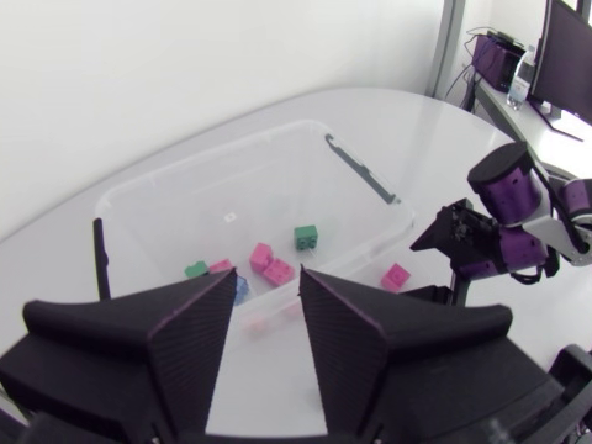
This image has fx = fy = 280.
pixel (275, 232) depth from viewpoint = 44 centimeters.
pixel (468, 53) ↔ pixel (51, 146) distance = 170 centimeters.
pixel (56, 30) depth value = 25 centimeters.
